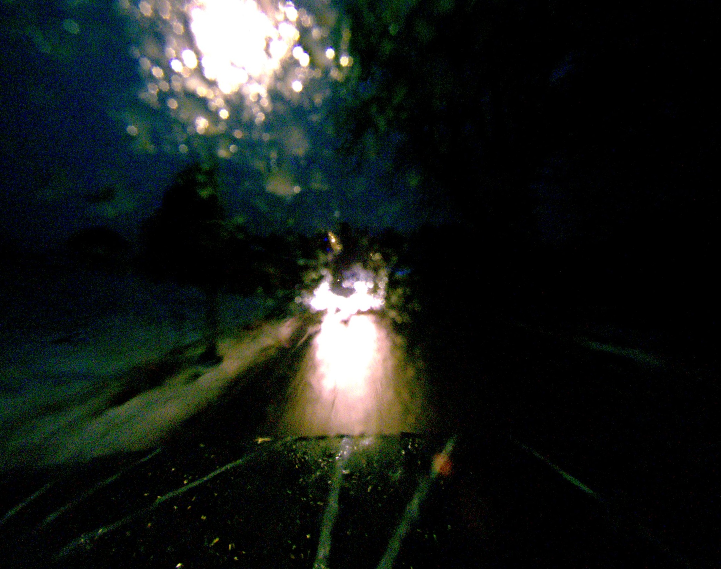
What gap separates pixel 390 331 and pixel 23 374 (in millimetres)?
8472

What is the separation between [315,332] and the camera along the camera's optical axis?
31.4ft

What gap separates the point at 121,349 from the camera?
8577 mm

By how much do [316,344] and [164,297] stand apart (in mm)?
17966

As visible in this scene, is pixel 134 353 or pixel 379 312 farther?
pixel 379 312

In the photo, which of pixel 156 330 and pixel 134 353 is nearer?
pixel 134 353

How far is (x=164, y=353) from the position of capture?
8153mm

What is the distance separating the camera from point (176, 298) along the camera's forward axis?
20854mm

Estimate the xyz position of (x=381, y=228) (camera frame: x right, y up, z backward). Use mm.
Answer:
(3496, 9831, -54672)

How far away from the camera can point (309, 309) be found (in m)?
15.8

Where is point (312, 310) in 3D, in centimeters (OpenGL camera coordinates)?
(-233, -123, -1504)

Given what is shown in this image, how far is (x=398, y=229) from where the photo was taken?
56.4 meters

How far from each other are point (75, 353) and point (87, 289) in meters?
18.6

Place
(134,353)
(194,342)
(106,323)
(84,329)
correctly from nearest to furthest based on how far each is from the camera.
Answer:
(134,353), (194,342), (84,329), (106,323)

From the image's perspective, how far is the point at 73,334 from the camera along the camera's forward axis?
963 centimetres

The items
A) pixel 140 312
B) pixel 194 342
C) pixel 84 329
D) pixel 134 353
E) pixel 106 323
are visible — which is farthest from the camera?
pixel 140 312

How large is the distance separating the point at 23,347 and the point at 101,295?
13920mm

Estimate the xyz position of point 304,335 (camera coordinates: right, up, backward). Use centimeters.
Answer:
(-168, -148, -918)

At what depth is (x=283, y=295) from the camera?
96.5 feet

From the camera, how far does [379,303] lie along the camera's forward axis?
1912 centimetres

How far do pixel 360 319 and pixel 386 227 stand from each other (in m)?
39.6

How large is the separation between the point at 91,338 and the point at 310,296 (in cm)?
1876

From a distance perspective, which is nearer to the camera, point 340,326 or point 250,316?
point 340,326
